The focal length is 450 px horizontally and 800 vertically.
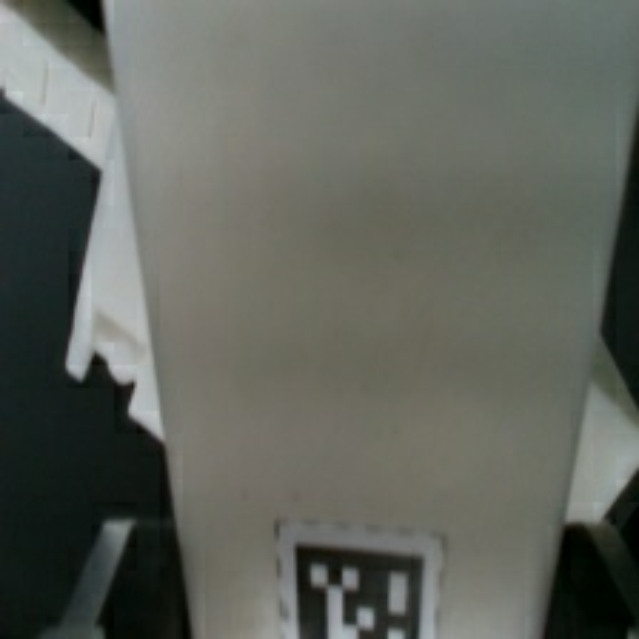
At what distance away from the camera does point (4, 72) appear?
0.183 metres

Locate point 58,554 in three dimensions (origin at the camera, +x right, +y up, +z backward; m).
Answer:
(-0.181, -0.092, -0.308)

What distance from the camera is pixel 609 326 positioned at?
0.249 meters

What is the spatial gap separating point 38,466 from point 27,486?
0.014 meters

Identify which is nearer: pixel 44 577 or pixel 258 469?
pixel 258 469

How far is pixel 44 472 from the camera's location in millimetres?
285

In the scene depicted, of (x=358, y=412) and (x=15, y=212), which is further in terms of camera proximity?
(x=15, y=212)

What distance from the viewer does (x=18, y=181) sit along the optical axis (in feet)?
0.750

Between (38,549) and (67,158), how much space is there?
17.0 centimetres

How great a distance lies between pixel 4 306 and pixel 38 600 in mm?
140

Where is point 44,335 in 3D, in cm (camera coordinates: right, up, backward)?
(-15.8, -0.7, -25.5)

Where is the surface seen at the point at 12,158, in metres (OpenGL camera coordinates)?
(-0.156, 0.044, -0.226)

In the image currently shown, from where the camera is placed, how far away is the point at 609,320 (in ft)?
0.816

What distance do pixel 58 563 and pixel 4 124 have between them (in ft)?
0.575

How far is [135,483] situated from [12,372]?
7.8cm

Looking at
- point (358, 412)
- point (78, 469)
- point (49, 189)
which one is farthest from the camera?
point (78, 469)

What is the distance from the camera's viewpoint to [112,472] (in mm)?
285

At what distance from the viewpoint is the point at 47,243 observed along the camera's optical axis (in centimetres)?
23.8

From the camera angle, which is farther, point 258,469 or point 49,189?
point 49,189

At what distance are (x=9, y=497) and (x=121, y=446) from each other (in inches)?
3.26

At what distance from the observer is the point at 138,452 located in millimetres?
280

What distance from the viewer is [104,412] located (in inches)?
10.67

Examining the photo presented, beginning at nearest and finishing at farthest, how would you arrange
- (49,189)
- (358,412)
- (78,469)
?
(358,412) < (49,189) < (78,469)
